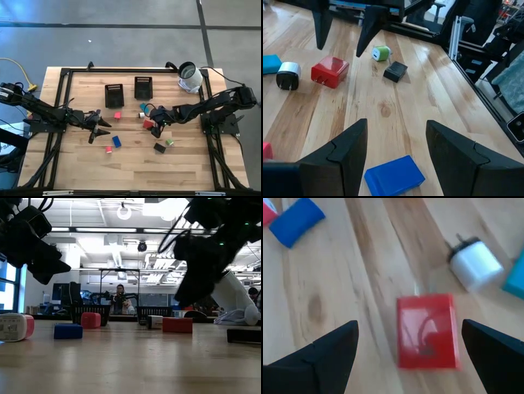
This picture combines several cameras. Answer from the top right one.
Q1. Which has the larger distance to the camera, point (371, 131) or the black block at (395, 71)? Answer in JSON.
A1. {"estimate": "black block at (395, 71)"}

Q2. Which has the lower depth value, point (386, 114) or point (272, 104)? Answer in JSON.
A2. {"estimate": "point (272, 104)"}

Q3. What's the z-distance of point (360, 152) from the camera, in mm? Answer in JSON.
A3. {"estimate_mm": 83}

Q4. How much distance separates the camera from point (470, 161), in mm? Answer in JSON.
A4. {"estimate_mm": 63}

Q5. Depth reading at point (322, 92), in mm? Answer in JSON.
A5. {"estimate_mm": 282}

